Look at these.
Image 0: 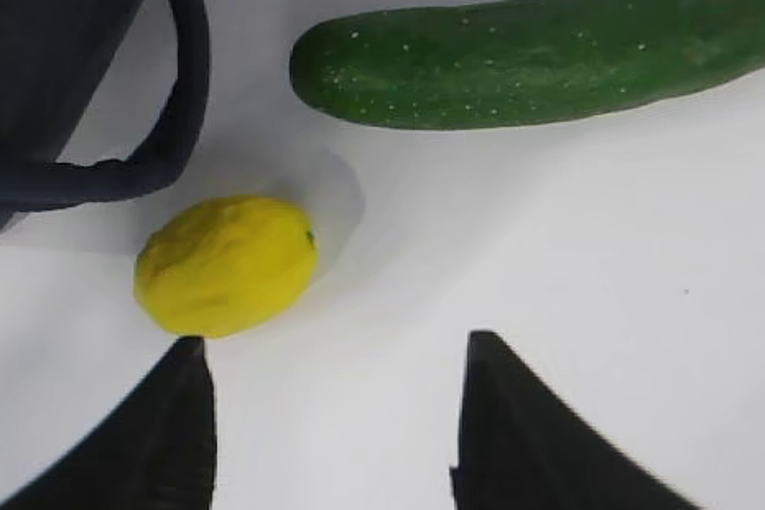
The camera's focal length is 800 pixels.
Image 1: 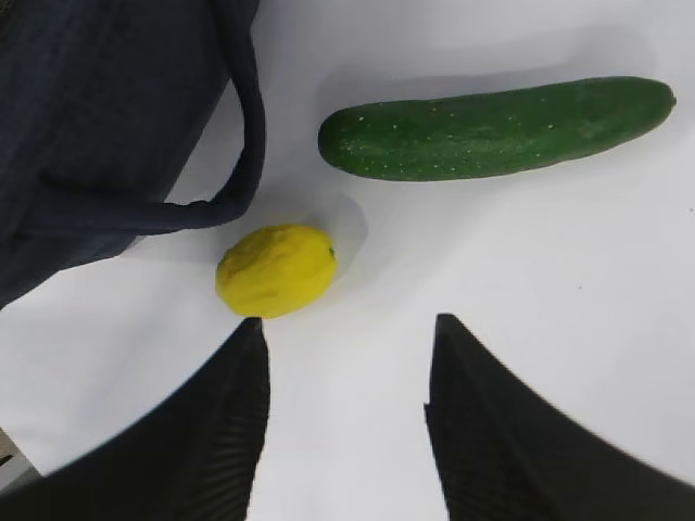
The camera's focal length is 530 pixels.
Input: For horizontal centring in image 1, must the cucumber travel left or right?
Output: Left.
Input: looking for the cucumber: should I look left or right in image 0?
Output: Right.
